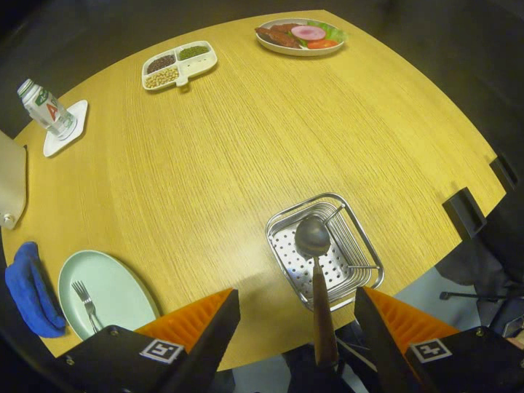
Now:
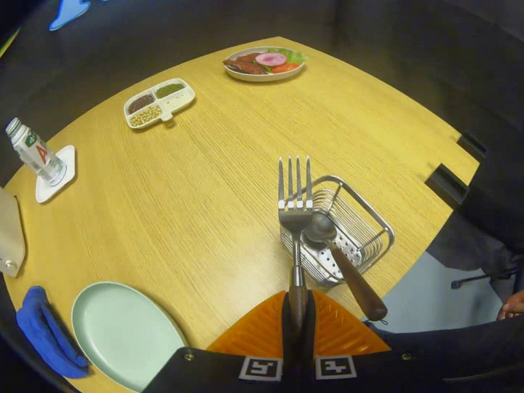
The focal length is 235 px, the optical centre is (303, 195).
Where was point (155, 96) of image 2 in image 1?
[176, 57]
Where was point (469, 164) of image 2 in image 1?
[494, 192]
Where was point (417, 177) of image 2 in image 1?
[436, 197]
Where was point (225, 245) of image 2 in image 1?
[213, 232]
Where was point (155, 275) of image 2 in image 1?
[140, 250]
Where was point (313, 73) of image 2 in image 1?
[351, 54]
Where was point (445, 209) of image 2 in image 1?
[454, 238]
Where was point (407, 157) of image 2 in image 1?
[431, 171]
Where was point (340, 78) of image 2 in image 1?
[381, 65]
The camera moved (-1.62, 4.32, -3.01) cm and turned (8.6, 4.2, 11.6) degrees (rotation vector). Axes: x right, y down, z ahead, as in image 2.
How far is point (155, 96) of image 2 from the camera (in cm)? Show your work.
In image 1: (176, 57)
Lens distortion: too large to triangulate
Depth by eye ≈ 42.6 cm
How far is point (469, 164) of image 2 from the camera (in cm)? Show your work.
In image 1: (494, 192)
Lens distortion: too large to triangulate
Depth by eye ≈ 43.4 cm
